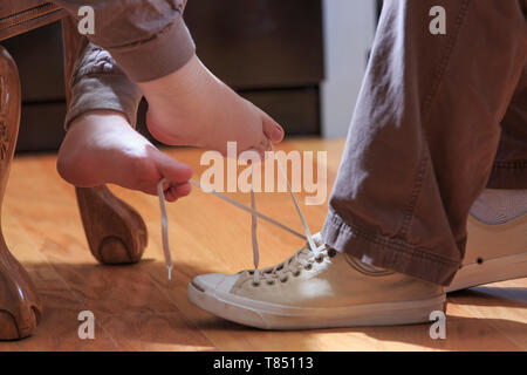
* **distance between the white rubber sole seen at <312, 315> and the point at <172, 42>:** 1 foot
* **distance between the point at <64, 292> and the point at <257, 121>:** 1 foot
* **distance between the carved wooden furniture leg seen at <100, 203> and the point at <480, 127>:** 2 feet
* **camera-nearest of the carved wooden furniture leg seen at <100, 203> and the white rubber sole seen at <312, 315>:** the white rubber sole
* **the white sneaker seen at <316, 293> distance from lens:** 5 feet
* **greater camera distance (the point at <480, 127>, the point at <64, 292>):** the point at <64, 292>
